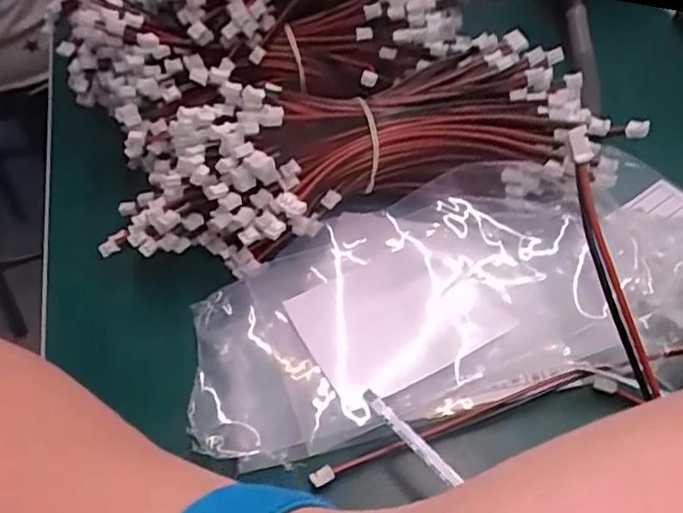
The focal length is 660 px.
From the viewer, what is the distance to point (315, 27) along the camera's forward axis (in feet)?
0.94

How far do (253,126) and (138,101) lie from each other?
7.1 centimetres

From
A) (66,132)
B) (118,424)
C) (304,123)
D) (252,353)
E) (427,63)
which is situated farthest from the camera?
(66,132)

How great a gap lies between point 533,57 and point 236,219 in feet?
0.43

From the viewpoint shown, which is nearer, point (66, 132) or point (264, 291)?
point (264, 291)

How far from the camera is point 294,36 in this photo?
28.8cm

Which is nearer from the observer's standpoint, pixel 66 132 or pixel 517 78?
pixel 517 78

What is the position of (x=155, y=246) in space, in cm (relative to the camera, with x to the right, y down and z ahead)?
(-7.3, -0.4, 25.9)

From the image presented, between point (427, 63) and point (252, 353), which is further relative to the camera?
point (427, 63)

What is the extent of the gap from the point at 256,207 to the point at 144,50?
0.09 meters

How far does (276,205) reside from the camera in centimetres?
24.4

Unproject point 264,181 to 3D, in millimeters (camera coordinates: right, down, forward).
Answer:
(-28, -27, 241)

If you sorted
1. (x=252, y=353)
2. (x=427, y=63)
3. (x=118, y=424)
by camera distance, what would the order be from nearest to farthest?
(x=118, y=424)
(x=252, y=353)
(x=427, y=63)

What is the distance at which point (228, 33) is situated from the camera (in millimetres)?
271

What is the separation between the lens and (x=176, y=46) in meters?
0.27

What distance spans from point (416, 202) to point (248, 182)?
66mm

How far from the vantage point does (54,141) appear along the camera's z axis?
452 mm

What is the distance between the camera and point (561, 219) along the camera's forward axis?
9.41 inches

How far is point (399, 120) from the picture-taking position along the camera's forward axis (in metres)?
0.26

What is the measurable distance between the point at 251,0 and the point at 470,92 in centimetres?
9.5

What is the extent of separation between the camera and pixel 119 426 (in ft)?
0.58

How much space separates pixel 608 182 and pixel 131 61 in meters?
0.20

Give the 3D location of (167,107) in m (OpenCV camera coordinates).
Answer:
(-0.073, -0.063, 0.279)
